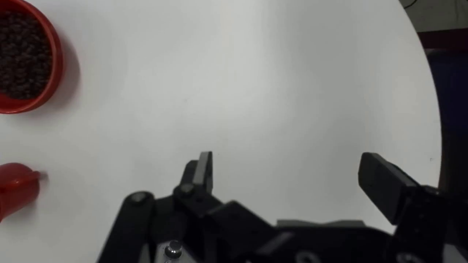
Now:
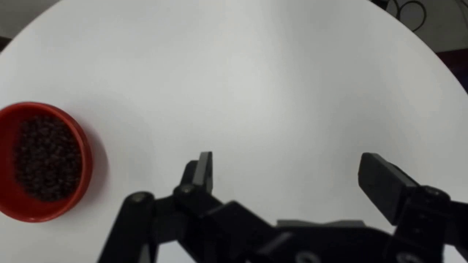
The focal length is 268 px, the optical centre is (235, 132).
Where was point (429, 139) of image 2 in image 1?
[382, 87]
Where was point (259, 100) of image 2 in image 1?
[234, 29]
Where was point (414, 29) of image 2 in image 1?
[406, 6]
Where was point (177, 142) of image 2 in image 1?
[150, 60]
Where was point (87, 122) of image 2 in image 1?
[62, 28]
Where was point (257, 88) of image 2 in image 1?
[233, 16]
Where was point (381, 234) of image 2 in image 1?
on the gripper
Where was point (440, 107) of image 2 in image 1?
[397, 58]
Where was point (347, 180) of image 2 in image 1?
[303, 116]
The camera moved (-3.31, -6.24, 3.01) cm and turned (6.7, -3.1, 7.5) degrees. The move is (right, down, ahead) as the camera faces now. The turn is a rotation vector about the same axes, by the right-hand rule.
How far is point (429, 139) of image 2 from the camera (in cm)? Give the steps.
Match in image 1: (382, 87)
Lens distortion: small
Without the rotation = (382, 87) rotated by (-6.7, 3.1, -7.5) degrees = (393, 98)
Parallax in y = 98 − 139 = -41 px
Pixels from centre = 98 − 132 = -34 px
Depth = (focal length × move down − pixels from centre × move ahead) ÷ parallax = (268 × (-6.24) − (-34) × 3.01) ÷ (-41) = (-1672.32 − (-102.34)) ÷ (-41) = -1569.98 ÷ (-41) = 38.3 cm
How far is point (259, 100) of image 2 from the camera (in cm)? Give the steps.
Match in image 1: (234, 29)
Lens distortion: small
Without the rotation = (234, 29) rotated by (-6.7, 3.1, -7.5) degrees = (237, 64)
Parallax in y = 64 − 100 = -36 px
Pixels from centre = 64 − 132 = -68 px
Depth = (focal length × move down − pixels from centre × move ahead) ÷ parallax = (268 × (-6.24) − (-68) × 3.01) ÷ (-36) = (-1672.32 − (-204.68)) ÷ (-36) = -1467.64 ÷ (-36) = 40.8 cm
